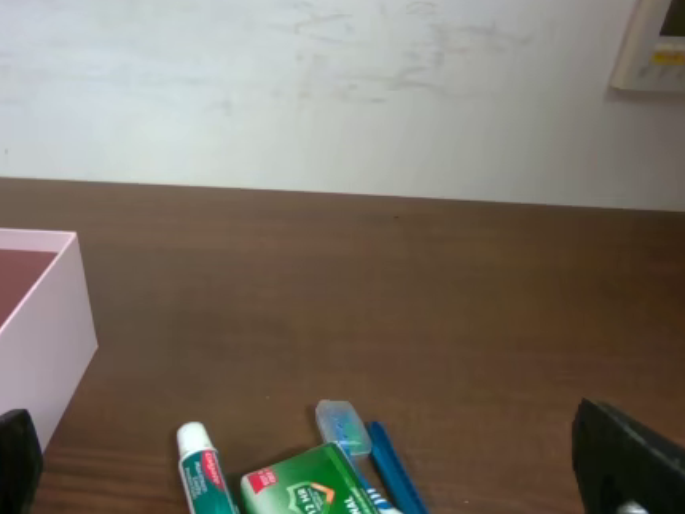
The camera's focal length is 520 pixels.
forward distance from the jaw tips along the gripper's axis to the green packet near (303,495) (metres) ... 0.10
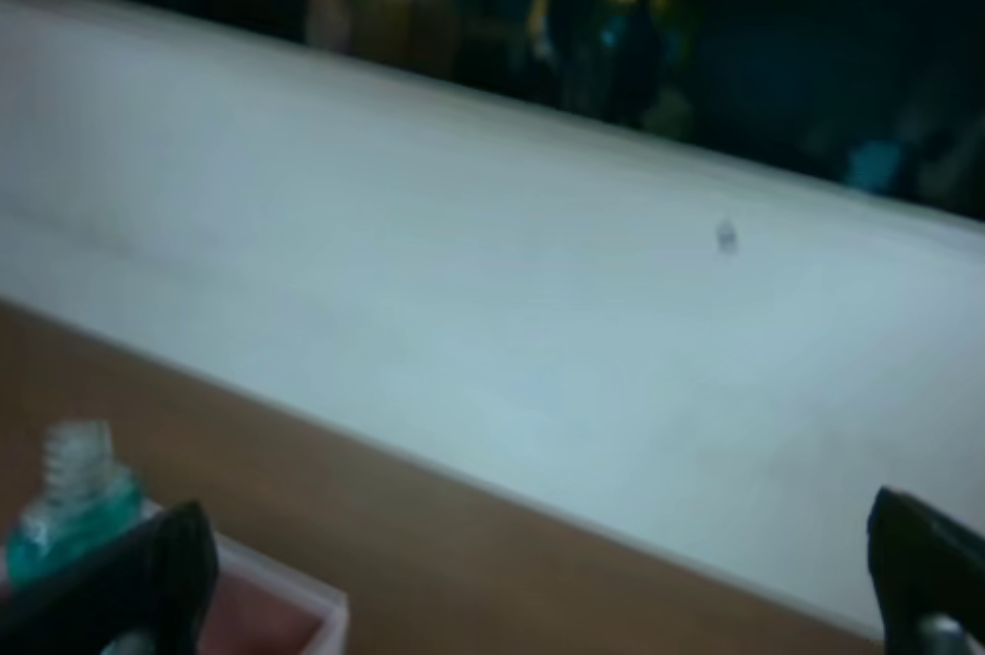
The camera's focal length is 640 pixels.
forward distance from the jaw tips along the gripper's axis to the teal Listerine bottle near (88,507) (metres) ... 0.20
